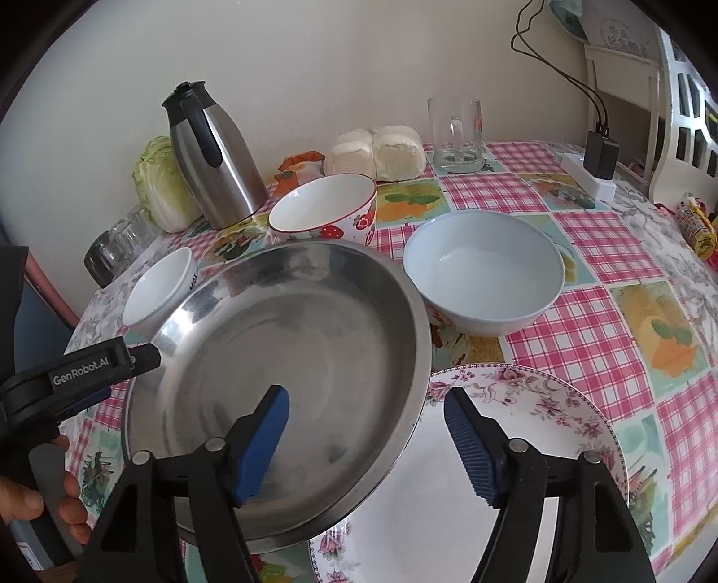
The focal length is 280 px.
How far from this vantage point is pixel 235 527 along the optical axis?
4.4 cm

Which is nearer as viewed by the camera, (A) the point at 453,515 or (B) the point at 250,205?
(A) the point at 453,515

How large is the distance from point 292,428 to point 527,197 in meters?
0.356

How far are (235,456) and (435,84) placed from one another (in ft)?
2.024

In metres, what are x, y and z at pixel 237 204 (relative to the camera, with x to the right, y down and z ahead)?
(-0.210, -0.186, 0.397)

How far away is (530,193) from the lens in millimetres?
286

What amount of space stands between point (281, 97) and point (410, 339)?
1.827 feet

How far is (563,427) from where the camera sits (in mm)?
124

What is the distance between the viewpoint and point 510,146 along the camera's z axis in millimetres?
390

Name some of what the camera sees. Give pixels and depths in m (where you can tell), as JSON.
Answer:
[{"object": "square white bowl", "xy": [157, 287], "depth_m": 0.283}, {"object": "strawberry bowl", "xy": [326, 211], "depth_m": 0.291}, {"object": "pale blue bowl", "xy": [485, 269], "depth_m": 0.196}, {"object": "steel thermos", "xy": [211, 153], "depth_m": 0.287}, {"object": "power strip", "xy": [590, 177]}, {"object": "steel plate", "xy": [287, 354], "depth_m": 0.186}]

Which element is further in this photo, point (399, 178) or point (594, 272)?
point (399, 178)

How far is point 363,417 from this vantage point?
0.144 meters

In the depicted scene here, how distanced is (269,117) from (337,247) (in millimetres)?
461

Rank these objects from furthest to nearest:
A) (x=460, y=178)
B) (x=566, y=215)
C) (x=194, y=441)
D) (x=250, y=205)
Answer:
(x=250, y=205) > (x=460, y=178) > (x=566, y=215) > (x=194, y=441)

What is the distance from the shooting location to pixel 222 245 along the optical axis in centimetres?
37.0

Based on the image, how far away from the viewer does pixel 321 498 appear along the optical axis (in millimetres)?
111

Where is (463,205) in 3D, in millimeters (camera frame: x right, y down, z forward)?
(118, -132, 294)

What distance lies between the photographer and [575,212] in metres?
0.252
